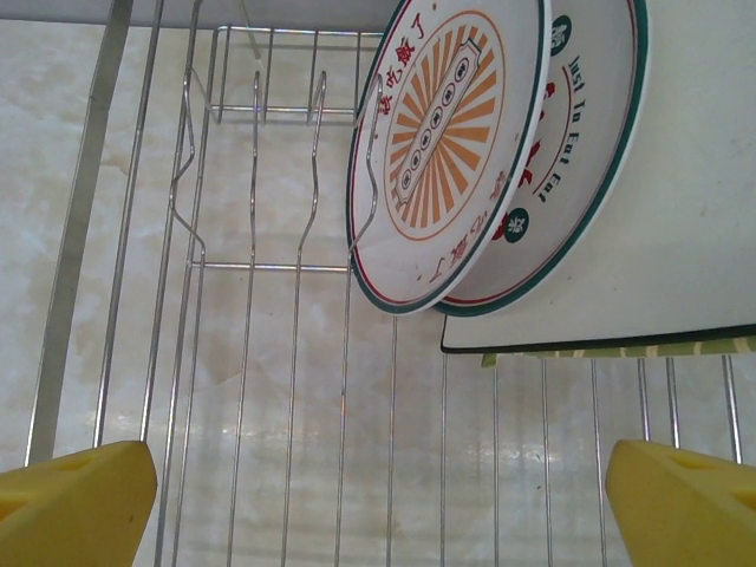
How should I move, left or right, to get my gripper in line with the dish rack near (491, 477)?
right
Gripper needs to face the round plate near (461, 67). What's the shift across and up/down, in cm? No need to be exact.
4 cm to the right, then 7 cm up
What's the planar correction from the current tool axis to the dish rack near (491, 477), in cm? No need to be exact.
7 cm to the right, then 16 cm down
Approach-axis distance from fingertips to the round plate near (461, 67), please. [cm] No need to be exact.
17 cm
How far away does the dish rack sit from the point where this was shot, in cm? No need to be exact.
29 cm
